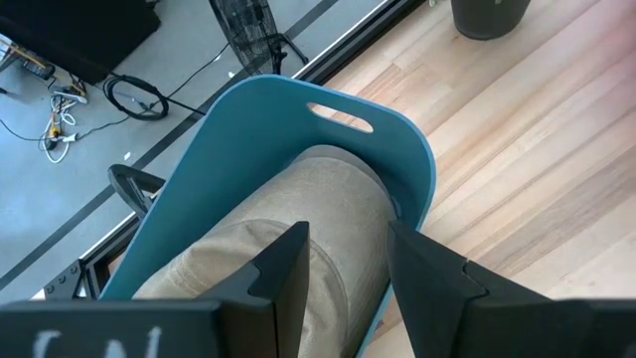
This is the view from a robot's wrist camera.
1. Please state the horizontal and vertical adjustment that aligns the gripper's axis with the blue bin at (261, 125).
0.063 m to the left, 0.005 m up
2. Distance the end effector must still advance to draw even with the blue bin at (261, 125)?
0.187 m
